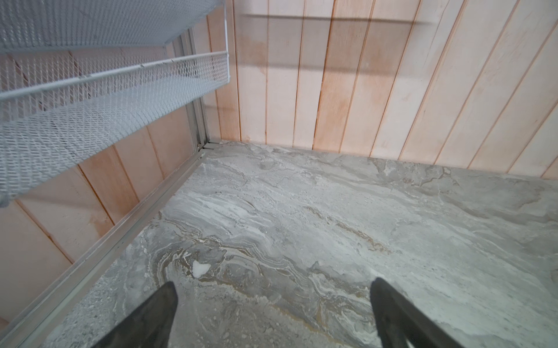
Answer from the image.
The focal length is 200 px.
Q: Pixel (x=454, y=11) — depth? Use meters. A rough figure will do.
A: 0.33 meters
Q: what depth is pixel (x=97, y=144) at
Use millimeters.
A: 151 millimeters
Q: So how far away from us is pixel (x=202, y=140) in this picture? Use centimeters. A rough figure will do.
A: 51 centimeters
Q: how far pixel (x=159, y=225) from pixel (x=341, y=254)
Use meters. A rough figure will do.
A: 0.24 meters
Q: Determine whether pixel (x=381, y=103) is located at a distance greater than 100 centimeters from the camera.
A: no
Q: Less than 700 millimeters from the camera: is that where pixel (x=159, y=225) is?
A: yes
